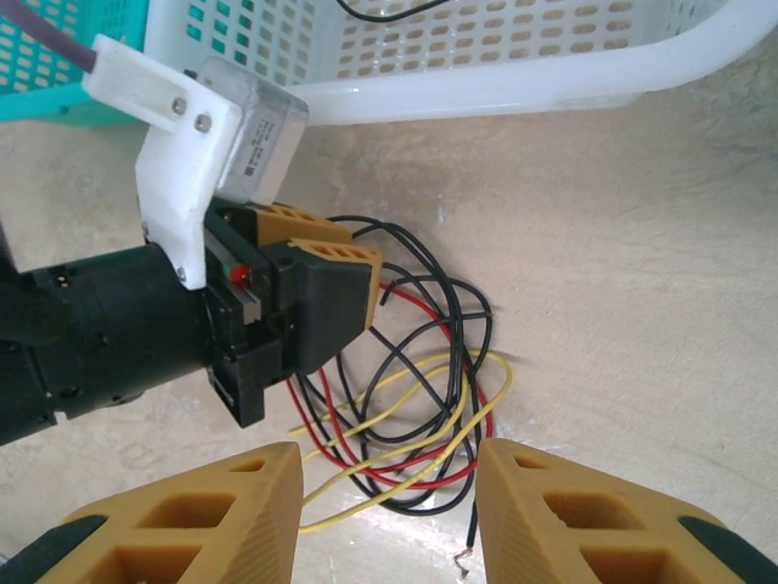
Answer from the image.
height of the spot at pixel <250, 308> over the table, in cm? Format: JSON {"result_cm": 12.4}
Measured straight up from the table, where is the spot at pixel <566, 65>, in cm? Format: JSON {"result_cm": 10.4}
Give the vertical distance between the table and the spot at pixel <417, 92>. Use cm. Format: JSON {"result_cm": 10.3}
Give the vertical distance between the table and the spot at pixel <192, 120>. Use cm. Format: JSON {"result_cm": 15.3}
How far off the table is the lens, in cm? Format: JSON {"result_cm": 25.6}
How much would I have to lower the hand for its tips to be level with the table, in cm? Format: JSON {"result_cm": 16.9}
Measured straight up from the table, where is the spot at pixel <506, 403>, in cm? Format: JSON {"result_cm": 0.0}
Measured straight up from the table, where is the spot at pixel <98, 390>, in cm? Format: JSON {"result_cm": 15.0}
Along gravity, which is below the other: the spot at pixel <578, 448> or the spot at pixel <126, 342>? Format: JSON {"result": "spot at pixel <578, 448>"}
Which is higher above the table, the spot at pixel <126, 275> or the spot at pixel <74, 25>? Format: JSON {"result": "spot at pixel <126, 275>"}
